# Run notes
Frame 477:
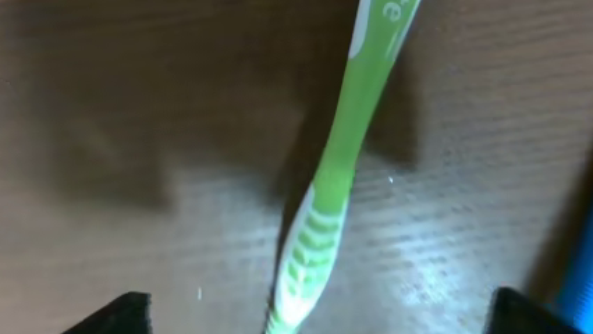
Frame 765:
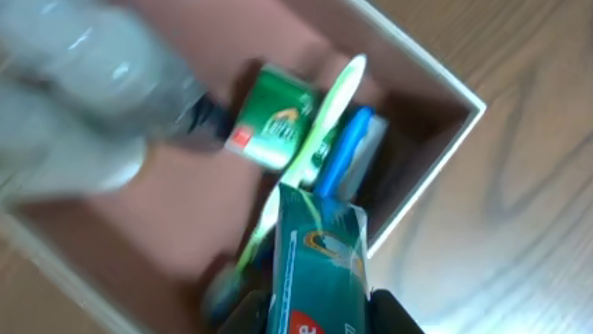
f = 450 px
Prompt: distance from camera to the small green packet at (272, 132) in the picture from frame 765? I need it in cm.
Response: Roughly 27.8 centimetres from the viewpoint.

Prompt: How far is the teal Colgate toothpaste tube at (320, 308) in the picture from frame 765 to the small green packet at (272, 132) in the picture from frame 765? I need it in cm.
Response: Around 20.7 centimetres.

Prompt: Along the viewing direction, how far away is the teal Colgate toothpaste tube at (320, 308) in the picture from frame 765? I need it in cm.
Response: 7.6 centimetres.

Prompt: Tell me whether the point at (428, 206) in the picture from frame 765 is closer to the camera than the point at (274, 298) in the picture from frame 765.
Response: no

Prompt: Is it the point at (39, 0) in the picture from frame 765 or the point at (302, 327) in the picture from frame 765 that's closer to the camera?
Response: The point at (302, 327) in the picture from frame 765 is closer.

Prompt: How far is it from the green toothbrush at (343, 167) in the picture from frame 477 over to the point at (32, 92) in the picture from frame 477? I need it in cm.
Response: They're about 7.7 centimetres apart.

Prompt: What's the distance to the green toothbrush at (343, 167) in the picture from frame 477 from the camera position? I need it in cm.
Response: Looks like 11.1 centimetres.

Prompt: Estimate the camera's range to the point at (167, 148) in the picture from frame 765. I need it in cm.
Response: The camera is 30.9 centimetres from the point at (167, 148) in the picture from frame 765.

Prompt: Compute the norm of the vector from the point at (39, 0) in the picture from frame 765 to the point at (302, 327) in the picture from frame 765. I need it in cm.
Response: They're about 14.4 centimetres apart.

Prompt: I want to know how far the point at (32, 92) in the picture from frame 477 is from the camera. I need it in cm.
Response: Looks like 11.0 centimetres.

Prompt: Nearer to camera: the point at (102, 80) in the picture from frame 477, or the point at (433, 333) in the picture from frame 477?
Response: Looks like the point at (102, 80) in the picture from frame 477.

